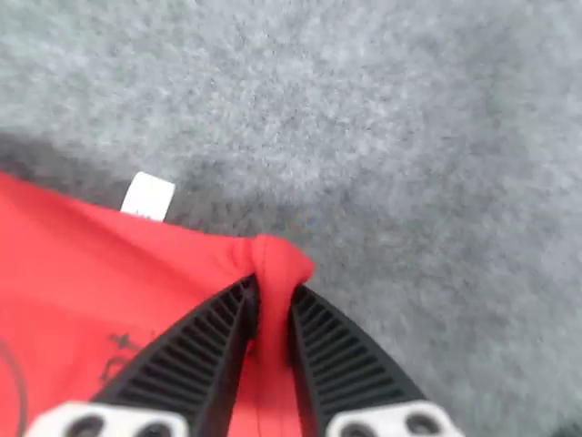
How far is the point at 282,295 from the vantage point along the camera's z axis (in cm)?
13.2

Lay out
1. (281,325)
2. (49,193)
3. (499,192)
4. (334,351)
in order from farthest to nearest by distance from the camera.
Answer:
1. (499,192)
2. (49,193)
3. (281,325)
4. (334,351)

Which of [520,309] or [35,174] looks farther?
[520,309]

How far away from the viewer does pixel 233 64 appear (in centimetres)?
16.8

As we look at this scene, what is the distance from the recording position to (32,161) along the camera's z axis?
161mm

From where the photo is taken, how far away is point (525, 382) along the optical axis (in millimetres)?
191

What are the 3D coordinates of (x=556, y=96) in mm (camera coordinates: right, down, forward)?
(116, -55, 185)

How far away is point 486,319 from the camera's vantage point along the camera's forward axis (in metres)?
0.186

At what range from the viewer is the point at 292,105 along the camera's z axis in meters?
0.171

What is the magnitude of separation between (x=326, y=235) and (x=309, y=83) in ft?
0.211

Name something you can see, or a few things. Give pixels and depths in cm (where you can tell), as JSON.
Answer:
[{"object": "red shirt", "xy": [91, 273]}, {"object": "small white tag", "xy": [148, 195], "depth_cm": 16.6}]

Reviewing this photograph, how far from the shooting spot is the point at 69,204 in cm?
15.6

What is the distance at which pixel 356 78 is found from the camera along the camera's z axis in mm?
174

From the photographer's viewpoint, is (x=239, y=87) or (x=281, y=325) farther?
(x=239, y=87)

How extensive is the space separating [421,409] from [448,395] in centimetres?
12.7

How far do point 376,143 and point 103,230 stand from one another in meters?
0.115

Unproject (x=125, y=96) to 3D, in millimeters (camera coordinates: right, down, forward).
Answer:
(-69, -48, 163)

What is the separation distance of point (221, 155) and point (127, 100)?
42 millimetres
